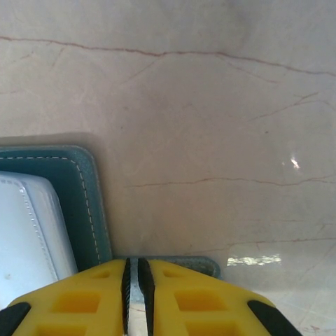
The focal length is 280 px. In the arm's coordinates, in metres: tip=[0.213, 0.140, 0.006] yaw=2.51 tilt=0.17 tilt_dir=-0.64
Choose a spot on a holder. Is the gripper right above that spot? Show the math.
Holder: pixel (83, 196)
Where the gripper would land: (137, 272)
Offset right in the picture ≈ -0.014 m
Offset up in the picture ≈ 0.032 m
Picture right, in the arm's axes = (cos(yaw), sin(yaw)) = (cos(2.51), sin(2.51)) = (-0.807, 0.590)
Picture up, in the arm's axes = (-sin(yaw), cos(yaw)) = (-0.590, -0.807)
Move = offset right · picture right + offset up · picture up = -0.014 · (-0.807, 0.590) + 0.032 · (-0.590, -0.807) = (-0.008, -0.034) m
New position = tip + move = (0.213, 0.140) + (-0.008, -0.034) = (0.205, 0.106) m
Length of the move = √((-0.008)² + (-0.034)²) = 0.035 m
Lined up (within 0.02 m)? 0.035 ≥ 0.02, so no
